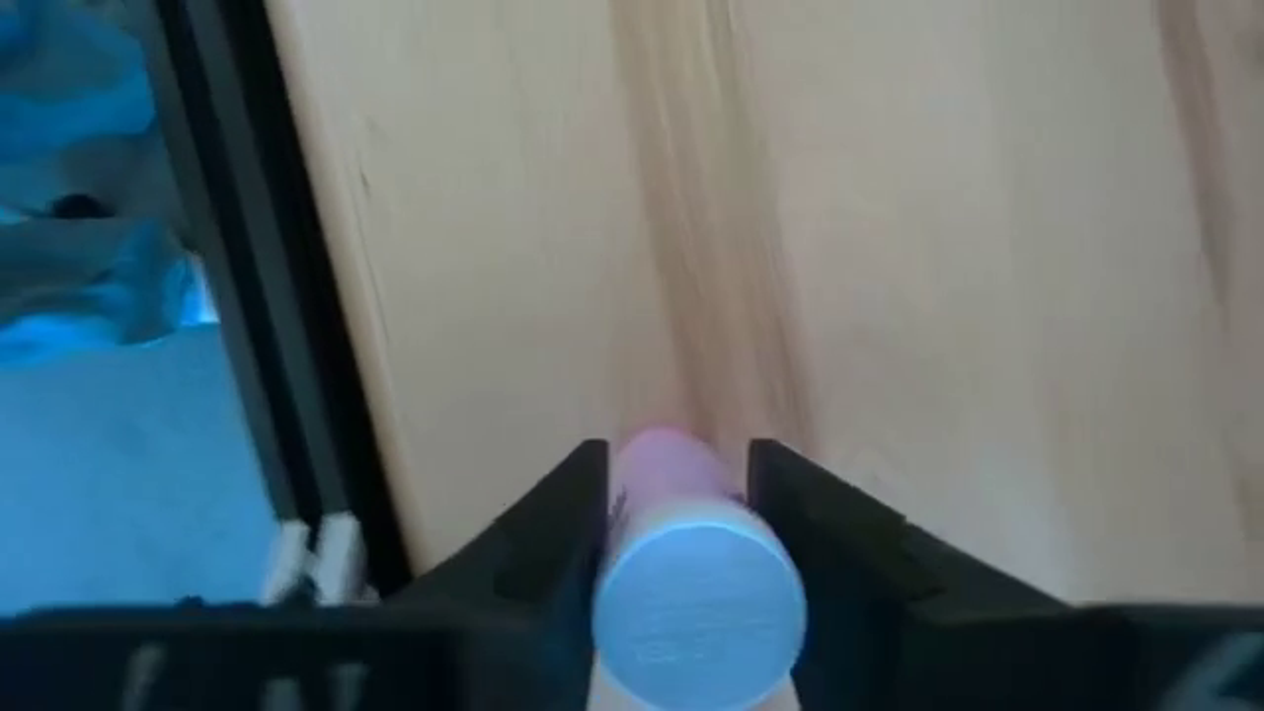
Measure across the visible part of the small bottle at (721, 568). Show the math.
Real span: about 2.2 cm
Endpoints: (601, 568), (796, 568)
Span in pixels = 796 - 601 = 195 px
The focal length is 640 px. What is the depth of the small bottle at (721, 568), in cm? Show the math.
Distance from the camera = focal length * real span / span in pixels = 640 * 2.2 / 195 = 7.2 cm
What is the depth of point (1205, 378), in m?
0.13
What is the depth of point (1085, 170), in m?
0.12
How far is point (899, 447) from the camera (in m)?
0.14
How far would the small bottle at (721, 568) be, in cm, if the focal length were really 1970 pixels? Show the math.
Distance from the camera = focal length * real span / span in pixels = 1970 * 2.2 / 195 = 22.2 cm
